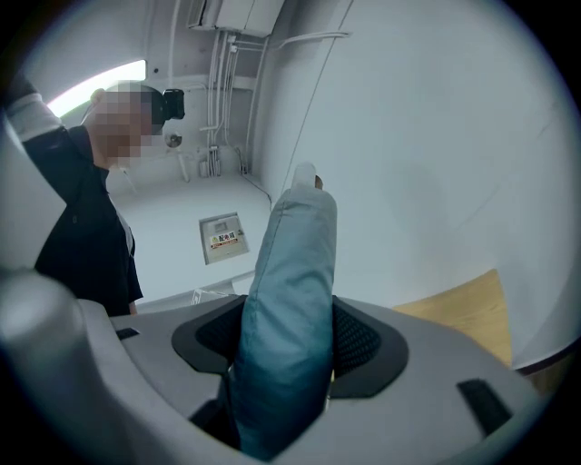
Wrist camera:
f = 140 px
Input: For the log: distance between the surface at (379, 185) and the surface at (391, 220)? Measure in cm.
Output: 19.1 centimeters.
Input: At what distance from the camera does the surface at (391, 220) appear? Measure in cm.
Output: 60.7 centimeters.
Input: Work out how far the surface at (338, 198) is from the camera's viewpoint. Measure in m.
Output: 0.890 meters.
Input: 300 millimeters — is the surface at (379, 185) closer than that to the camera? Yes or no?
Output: No.
